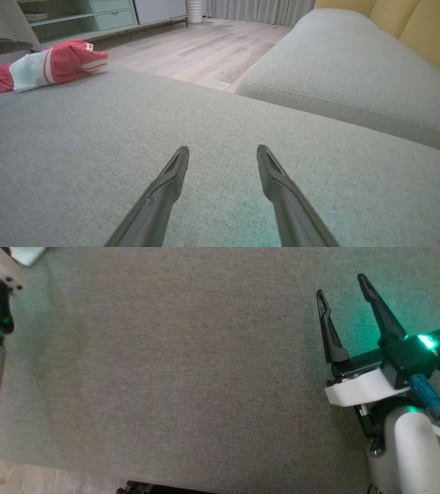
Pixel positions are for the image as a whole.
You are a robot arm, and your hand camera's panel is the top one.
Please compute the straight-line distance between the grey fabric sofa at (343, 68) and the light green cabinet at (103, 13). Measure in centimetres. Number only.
212.2

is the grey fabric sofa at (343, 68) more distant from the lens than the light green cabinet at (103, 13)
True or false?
False.

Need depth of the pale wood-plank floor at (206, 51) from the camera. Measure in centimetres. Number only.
169.9

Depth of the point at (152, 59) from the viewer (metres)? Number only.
1.495

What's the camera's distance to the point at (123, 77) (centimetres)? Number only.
33.0

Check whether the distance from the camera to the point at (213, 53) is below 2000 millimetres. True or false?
True.

